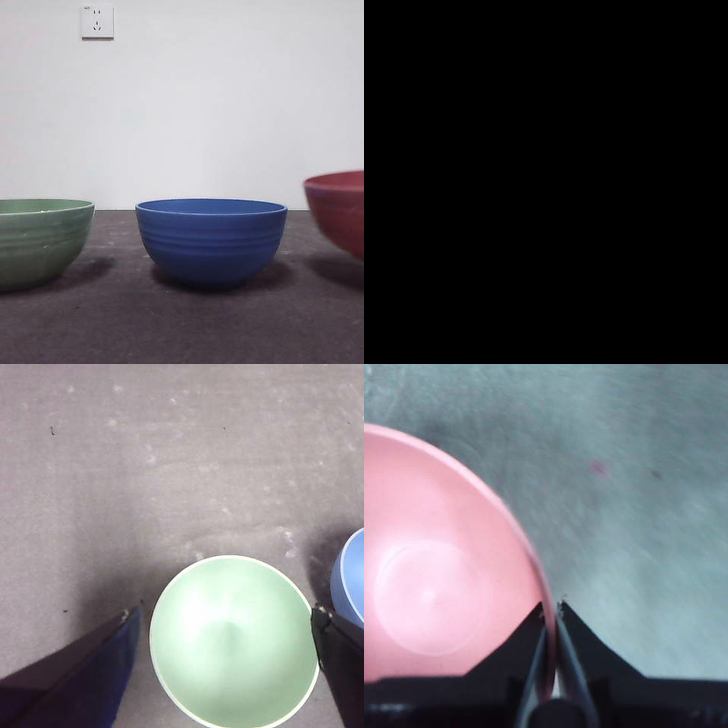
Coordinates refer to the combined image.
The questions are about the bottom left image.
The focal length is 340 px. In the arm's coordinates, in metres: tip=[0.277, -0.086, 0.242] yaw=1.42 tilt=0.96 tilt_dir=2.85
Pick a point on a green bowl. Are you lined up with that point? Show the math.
Green bowl: at (232, 641)
Spot straight below the gripper: (185, 698)
Offset right in the image ≈ 0.051 m
Offset up in the image ≈ 0.066 m
Image right, in the arm's axes = (cos(yaw), sin(yaw)) = (cos(1.42), sin(1.42)) = (0.150, 0.989)
Image up, in the arm's axes = (-sin(yaw), cos(yaw)) = (-0.989, 0.150)
Move = offset right * image right + offset up * image up = 0.051 * (0.150, 0.989) + 0.066 * (-0.989, 0.150) = (-0.058, 0.060) m
Goal = tip + move = (0.277, -0.086) + (-0.058, 0.060) = (0.219, -0.026) m
Distance to move = sqrt((-0.058)^2 + 0.060^2) = 0.083 m
Lined up (within 0.02 m)? 0.083 >= 0.02, so no
